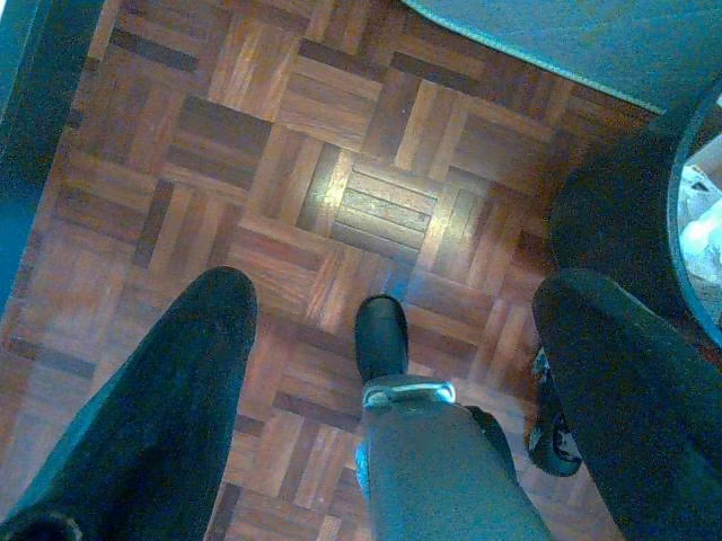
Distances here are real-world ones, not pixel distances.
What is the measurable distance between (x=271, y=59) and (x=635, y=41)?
17.63 inches

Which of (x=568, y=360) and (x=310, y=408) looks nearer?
(x=568, y=360)

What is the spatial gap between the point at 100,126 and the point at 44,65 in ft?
0.298

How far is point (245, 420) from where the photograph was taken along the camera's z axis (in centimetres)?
65.4

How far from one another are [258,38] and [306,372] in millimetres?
467

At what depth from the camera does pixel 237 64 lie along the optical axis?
0.627 meters

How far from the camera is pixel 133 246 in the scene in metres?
0.635

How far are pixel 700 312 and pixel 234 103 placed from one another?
579mm

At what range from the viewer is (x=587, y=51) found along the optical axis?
0.562 metres

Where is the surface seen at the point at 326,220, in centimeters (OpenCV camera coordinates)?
(-5.3, -6.8, 64.3)

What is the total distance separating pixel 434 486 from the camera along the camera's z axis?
0.189 metres

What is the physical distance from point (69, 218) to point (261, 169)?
272 millimetres

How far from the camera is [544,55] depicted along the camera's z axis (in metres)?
0.608

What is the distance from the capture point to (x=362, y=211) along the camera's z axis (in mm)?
643

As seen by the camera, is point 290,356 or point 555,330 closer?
point 555,330

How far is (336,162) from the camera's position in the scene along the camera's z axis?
2.092 ft

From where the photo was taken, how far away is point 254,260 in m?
0.642

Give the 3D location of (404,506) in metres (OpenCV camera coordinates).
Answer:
(0.016, 0.096, 0.186)

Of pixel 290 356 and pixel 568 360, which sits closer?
pixel 568 360

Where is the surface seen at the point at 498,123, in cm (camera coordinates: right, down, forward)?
(18.6, -20.4, 63.9)

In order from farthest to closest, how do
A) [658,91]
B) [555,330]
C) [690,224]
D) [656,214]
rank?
[658,91]
[690,224]
[656,214]
[555,330]

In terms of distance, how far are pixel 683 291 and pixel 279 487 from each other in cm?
56.8

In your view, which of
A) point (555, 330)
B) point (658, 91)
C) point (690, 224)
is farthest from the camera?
point (658, 91)
